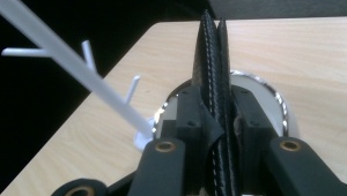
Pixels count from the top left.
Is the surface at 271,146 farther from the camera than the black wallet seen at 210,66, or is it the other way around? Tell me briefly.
The black wallet seen at 210,66.
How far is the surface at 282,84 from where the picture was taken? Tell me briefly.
About 0.335 m from the camera.
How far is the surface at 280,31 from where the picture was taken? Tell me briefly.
Looks like 0.405 m.
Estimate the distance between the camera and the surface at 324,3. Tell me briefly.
Around 1.308 m.
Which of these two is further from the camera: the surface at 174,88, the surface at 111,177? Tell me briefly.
Farther: the surface at 174,88
